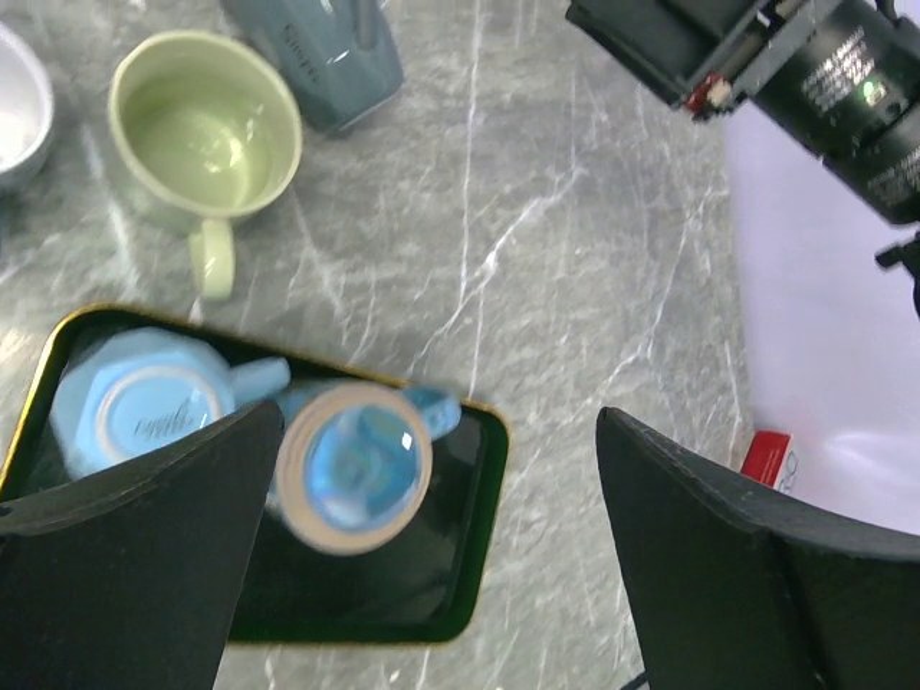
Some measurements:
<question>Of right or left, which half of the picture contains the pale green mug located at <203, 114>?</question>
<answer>left</answer>
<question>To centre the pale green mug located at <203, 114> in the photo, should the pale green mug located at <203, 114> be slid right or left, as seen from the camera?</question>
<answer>right</answer>
